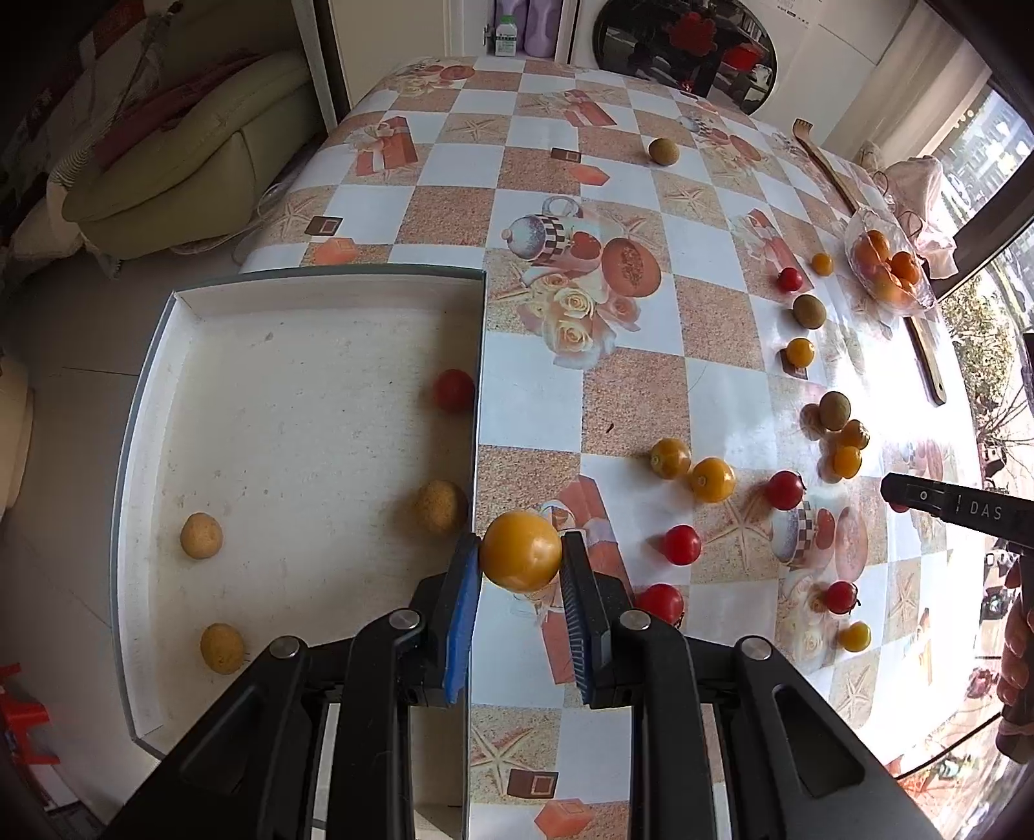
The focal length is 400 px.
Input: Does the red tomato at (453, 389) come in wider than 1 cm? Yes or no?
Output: Yes
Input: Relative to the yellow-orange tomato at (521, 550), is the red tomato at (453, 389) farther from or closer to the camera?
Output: Farther
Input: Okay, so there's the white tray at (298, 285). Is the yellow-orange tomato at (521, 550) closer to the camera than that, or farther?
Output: Closer
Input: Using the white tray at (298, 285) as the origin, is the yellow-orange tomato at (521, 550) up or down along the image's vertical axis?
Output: Down
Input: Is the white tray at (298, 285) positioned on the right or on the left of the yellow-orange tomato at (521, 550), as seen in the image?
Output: Left
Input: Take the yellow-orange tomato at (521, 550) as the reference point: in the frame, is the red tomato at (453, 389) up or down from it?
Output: Up
